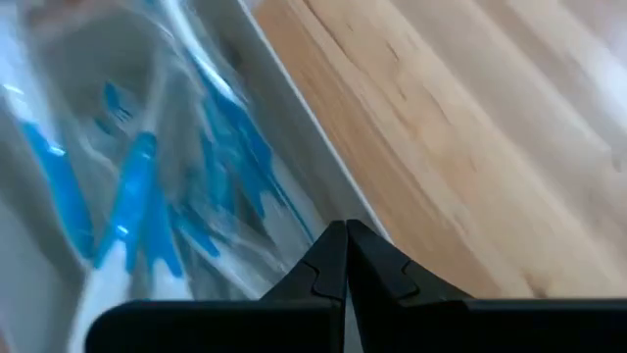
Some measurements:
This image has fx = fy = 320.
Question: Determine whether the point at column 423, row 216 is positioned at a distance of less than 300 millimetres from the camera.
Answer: Yep.

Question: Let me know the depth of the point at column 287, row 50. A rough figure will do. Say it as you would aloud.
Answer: Two hundred one millimetres.

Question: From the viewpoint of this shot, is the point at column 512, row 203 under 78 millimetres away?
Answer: Nope.

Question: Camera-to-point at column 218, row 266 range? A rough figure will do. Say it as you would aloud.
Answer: One hundred seventy-three millimetres.

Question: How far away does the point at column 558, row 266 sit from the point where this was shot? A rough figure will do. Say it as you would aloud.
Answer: One hundred seventy millimetres.

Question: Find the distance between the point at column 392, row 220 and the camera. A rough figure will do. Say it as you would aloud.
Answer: One hundred seventy-eight millimetres.

